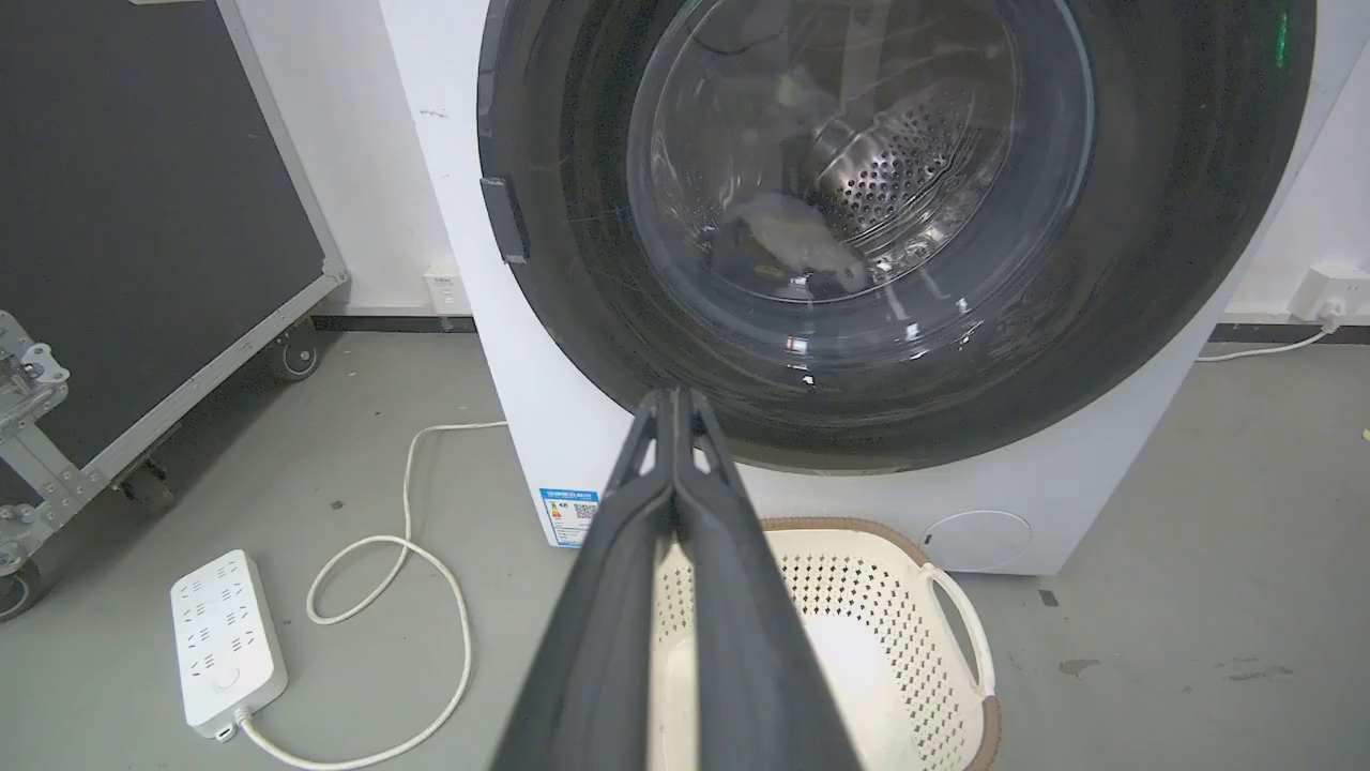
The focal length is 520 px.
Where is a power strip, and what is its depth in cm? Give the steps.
Location: (230, 665)
Endpoints: (177, 660), (274, 633)
Apparent span = √((274 − 177)² + (660 − 633)²) = 101 px
True span ≈ 11.7 cm
Distance = focal length × true span ÷ apparent span = 520 × 11.7 ÷ 101 = 60.2 cm
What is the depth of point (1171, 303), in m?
0.33
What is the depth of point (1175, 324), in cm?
33.4
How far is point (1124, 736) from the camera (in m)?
0.48
